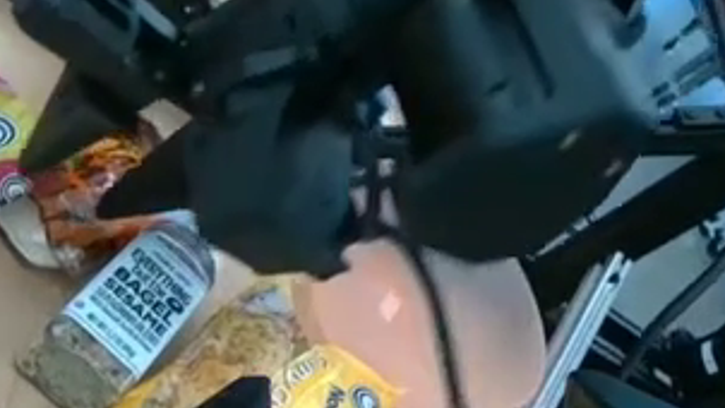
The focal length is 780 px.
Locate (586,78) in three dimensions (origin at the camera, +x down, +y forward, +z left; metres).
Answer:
(-0.032, 0.206, -0.058)

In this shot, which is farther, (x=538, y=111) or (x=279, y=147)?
(x=279, y=147)

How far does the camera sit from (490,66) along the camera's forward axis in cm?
21.5

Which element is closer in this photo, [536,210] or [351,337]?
[536,210]

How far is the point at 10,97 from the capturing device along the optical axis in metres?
0.34

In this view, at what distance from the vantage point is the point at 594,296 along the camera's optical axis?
0.57 meters

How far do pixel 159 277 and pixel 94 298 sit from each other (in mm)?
35

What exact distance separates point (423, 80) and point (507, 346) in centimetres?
31.3

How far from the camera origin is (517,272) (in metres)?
0.53

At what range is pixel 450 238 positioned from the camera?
23.4cm

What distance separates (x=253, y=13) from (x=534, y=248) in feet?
0.41

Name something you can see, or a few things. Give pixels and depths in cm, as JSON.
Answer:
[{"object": "seasoning jar", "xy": [121, 313], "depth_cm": 32.3}]

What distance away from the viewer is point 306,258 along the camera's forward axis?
270 mm

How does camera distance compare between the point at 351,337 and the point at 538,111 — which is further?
the point at 351,337

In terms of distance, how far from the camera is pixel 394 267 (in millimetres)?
526

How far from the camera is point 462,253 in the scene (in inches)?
9.49

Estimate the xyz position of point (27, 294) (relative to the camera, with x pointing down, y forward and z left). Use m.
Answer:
(0.041, 0.346, 0.152)

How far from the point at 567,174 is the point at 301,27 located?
0.336ft
